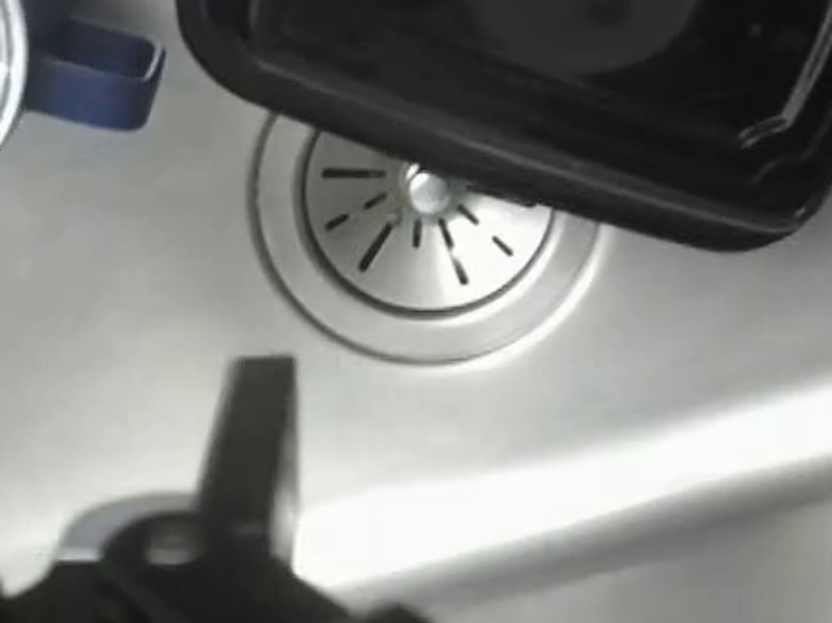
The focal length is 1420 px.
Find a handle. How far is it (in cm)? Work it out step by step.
Pixel: (82, 93)
Endpoints: (31, 58), (156, 92)
Size in pixels = √((156 − 31)² + (92 − 58)²) = 130 px
True size ≈ 3.1 cm
Depth = focal length × true size ÷ size in pixels = 1420 × 3.1 ÷ 130 = 33.9 cm
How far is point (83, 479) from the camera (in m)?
0.475
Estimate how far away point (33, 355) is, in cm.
45.9
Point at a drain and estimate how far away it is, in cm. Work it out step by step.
Pixel: (433, 267)
Endpoints: (254, 210), (555, 313)
Size in pixels = √((555 − 254)² + (313 − 210)²) = 318 px
True size ≈ 10.6 cm
Depth = focal length × true size ÷ size in pixels = 1420 × 10.6 ÷ 318 = 47.3 cm
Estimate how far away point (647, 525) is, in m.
0.488
